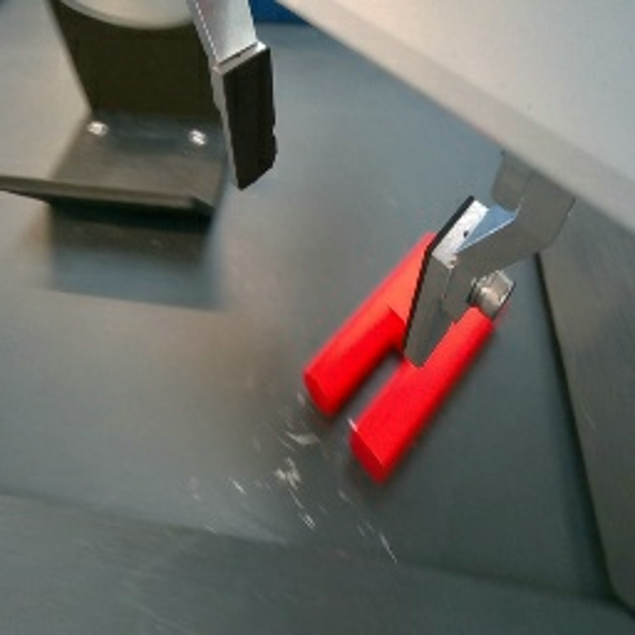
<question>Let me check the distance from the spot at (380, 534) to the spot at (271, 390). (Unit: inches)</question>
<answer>2.9 in</answer>
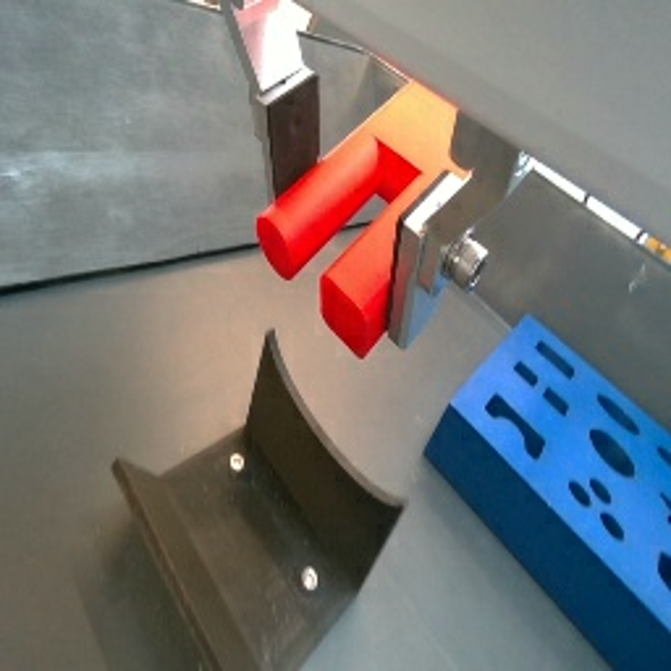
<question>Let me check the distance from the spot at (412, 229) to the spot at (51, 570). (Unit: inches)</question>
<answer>9.0 in</answer>
